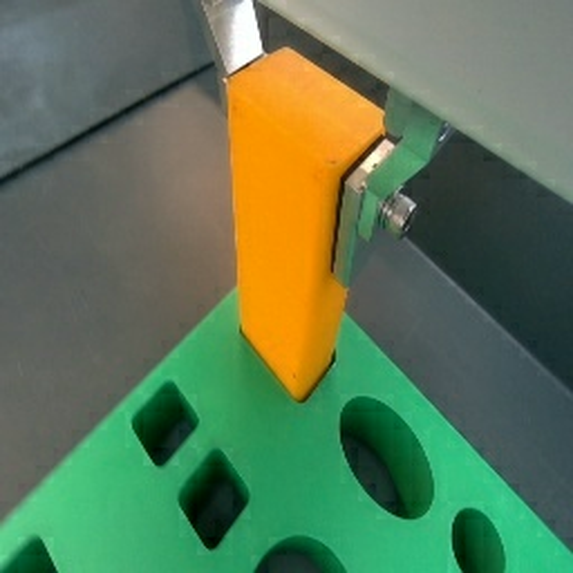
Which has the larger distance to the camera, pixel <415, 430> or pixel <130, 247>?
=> pixel <130, 247>
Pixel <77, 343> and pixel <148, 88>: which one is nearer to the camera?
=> pixel <77, 343>
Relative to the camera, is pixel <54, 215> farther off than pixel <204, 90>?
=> no
